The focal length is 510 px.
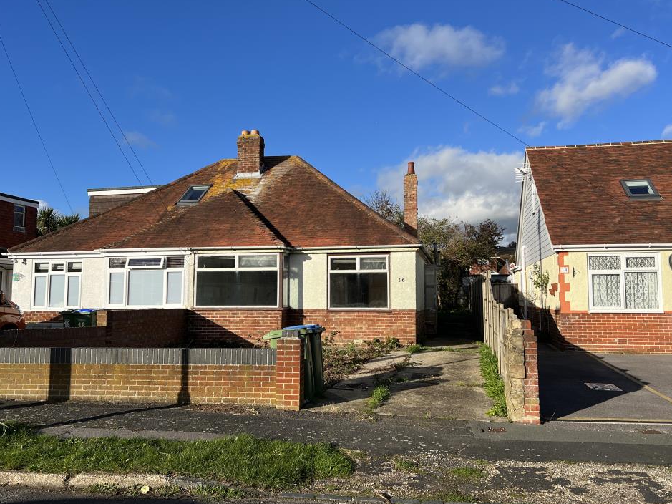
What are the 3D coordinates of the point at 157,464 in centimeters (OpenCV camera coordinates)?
(-169, 201, 486)

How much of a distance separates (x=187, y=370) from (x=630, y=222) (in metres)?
12.3

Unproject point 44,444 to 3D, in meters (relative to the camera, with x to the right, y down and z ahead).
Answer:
(-3.09, 2.03, 5.44)

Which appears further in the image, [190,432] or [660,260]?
[660,260]

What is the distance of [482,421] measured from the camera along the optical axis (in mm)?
6738

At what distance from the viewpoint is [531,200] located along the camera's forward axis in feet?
60.3

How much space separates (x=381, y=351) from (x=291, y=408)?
6.54m

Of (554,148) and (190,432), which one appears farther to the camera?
(554,148)

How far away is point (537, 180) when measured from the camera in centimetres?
1644

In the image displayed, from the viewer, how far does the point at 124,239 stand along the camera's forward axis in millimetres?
15953

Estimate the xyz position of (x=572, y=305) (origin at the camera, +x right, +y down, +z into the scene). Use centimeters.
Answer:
(626, 141, 1347)

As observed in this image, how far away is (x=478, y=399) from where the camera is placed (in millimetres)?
7873

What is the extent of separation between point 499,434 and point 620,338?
29.2 feet

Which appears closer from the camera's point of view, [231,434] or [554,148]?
[231,434]

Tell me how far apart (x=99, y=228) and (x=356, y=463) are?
1554cm

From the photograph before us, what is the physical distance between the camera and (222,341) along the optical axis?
1460 cm

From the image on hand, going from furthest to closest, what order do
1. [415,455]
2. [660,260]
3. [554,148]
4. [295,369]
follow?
[554,148] > [660,260] > [295,369] > [415,455]

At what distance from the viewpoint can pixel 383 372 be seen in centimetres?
1027

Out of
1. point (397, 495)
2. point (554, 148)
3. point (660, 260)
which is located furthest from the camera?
point (554, 148)

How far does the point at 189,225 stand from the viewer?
1589 cm

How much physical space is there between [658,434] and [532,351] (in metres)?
1.70

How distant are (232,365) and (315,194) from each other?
1062 centimetres

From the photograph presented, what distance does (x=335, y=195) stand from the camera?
17204mm
